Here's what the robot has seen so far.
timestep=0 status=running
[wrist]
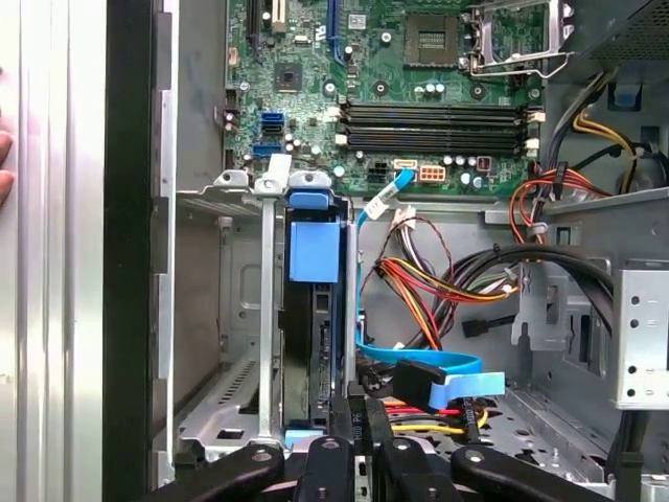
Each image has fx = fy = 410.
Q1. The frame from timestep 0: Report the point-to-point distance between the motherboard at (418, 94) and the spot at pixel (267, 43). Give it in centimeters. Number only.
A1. 12.4

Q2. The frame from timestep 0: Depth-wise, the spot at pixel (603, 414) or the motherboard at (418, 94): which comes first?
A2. spot at pixel (603, 414)

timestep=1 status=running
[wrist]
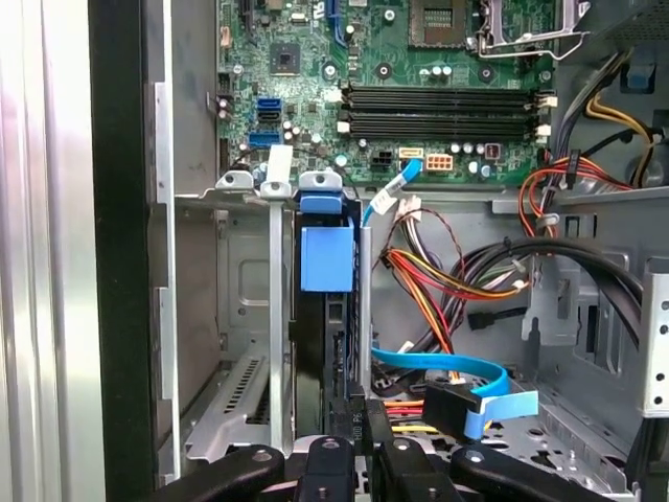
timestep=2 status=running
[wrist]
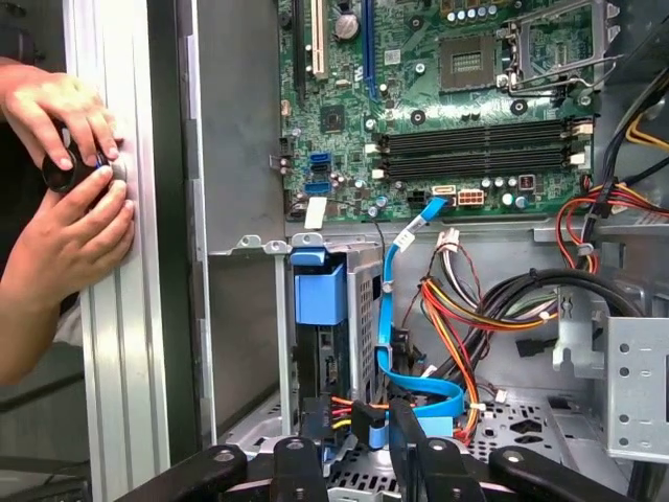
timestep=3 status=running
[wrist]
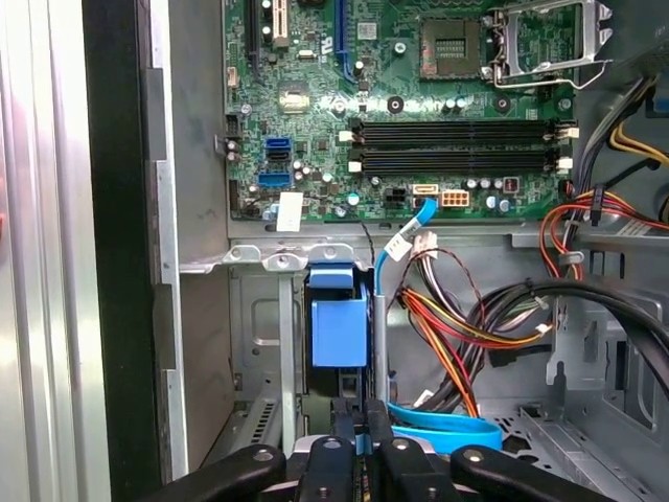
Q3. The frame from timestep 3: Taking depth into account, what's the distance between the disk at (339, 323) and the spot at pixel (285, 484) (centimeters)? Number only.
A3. 7.0

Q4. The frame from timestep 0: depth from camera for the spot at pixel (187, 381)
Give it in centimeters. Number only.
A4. 24.3

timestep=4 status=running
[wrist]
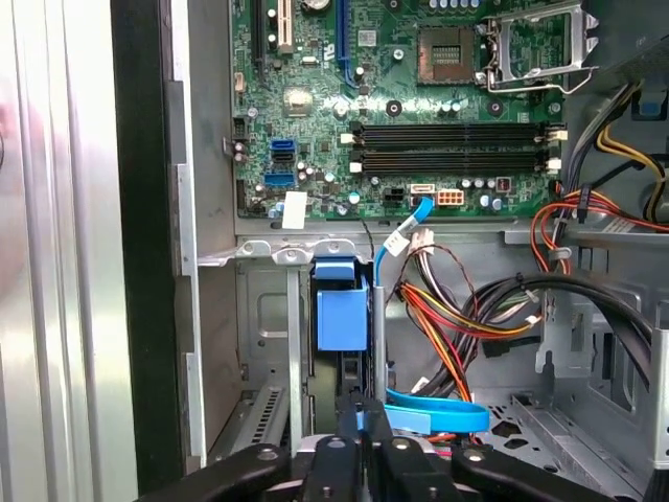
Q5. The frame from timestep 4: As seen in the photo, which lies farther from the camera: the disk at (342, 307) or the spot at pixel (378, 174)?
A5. spot at pixel (378, 174)

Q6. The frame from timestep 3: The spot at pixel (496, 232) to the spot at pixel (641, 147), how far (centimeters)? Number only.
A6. 10.0

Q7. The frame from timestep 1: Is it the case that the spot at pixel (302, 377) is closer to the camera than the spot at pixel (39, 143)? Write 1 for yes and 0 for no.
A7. 1

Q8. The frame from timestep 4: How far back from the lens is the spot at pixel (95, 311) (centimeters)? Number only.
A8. 34.2

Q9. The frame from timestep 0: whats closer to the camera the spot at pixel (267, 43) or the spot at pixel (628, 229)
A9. spot at pixel (628, 229)

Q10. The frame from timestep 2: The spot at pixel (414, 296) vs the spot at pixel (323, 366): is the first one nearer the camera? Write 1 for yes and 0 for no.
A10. 0

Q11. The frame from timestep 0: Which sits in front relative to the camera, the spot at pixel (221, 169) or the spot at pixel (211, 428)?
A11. spot at pixel (211, 428)

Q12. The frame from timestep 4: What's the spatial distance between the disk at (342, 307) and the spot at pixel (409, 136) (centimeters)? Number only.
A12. 17.5

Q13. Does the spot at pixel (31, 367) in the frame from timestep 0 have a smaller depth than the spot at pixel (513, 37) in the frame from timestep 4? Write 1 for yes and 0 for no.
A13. 0

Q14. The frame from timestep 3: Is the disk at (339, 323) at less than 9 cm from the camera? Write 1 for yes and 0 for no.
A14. 0

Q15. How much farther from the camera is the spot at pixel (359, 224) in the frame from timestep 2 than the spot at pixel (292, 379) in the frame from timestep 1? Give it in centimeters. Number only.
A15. 17.7

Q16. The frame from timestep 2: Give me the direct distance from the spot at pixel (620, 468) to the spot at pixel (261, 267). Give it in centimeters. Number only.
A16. 27.3

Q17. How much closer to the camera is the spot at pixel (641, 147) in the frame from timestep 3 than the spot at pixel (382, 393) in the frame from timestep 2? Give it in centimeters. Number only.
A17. 5.6

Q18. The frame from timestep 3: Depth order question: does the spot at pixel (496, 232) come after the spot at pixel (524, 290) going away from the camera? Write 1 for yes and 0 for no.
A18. 1

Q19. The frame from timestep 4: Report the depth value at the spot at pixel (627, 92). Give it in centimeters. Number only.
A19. 28.8

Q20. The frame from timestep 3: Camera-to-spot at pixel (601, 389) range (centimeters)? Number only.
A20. 26.3

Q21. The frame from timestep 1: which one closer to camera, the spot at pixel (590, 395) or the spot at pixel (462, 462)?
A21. spot at pixel (462, 462)

